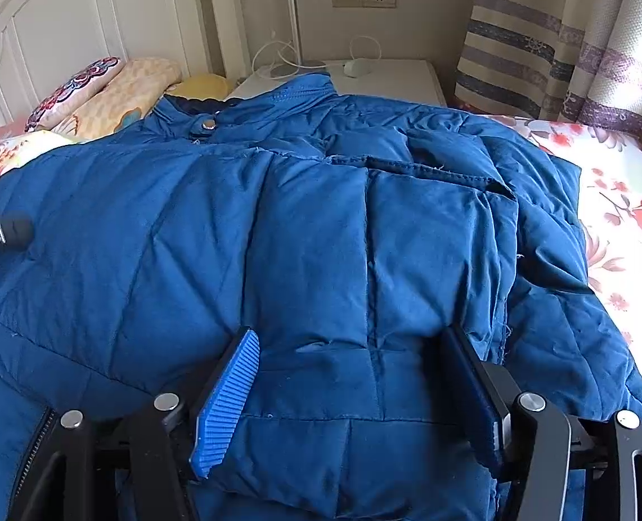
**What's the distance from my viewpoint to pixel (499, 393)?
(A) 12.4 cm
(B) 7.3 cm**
(B) 7.3 cm

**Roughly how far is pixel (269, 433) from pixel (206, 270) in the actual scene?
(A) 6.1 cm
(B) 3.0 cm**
(A) 6.1 cm

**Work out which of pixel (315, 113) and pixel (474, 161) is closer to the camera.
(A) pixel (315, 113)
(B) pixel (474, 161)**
(B) pixel (474, 161)

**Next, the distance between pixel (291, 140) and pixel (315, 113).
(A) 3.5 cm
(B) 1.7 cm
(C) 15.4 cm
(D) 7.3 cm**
(D) 7.3 cm

